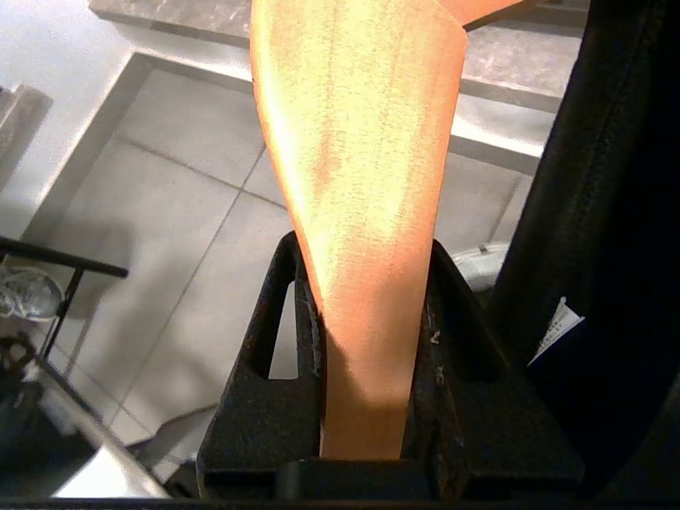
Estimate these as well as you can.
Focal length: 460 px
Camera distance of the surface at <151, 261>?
49.9in

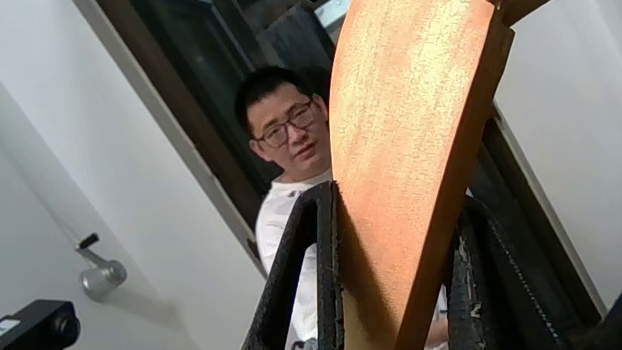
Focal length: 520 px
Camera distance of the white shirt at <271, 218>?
46.3in

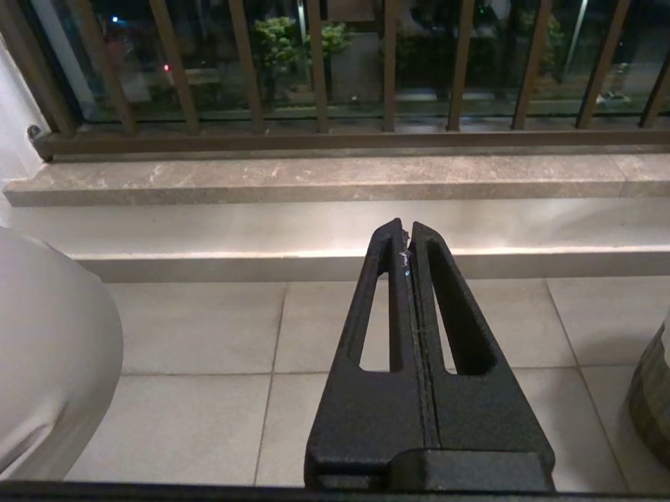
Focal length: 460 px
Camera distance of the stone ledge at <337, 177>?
35.2in

